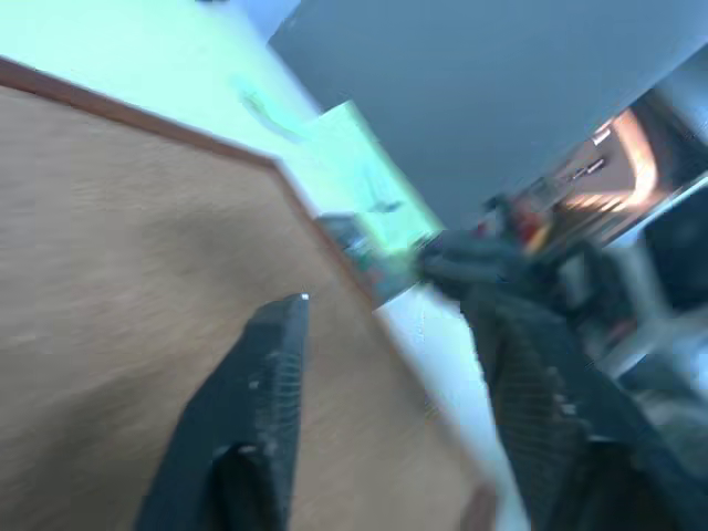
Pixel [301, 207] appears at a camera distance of 338mm.
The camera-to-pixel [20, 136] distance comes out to 167mm.
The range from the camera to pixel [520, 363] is 74mm.
